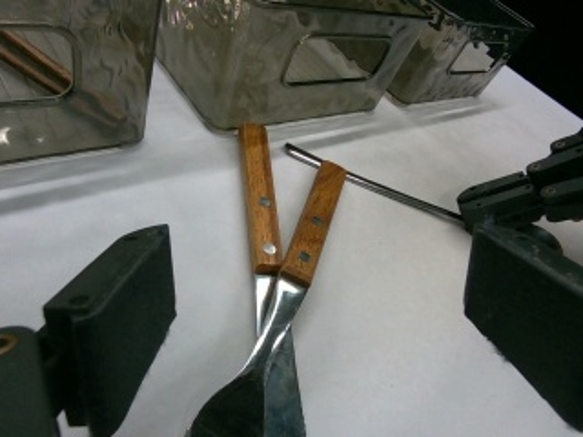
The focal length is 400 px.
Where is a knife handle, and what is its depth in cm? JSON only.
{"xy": [305, 254], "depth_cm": 16.3}
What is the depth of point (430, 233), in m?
0.233
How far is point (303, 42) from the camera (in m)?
0.202
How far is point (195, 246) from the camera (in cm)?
16.9
